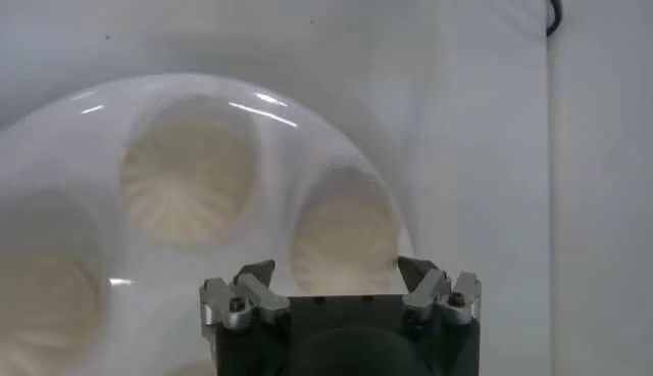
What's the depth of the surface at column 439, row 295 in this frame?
roughly 16.2 centimeters
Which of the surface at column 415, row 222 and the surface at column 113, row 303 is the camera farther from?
the surface at column 415, row 222
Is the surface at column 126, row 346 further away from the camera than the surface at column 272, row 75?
no
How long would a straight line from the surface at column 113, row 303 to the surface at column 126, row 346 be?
roughly 3.0 centimeters
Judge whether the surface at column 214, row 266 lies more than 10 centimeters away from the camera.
yes
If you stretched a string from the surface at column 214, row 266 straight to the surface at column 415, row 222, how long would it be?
roughly 16.4 centimeters
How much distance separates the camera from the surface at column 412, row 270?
roughly 21.3 centimeters
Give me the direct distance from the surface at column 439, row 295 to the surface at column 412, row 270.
roughly 5.1 centimeters
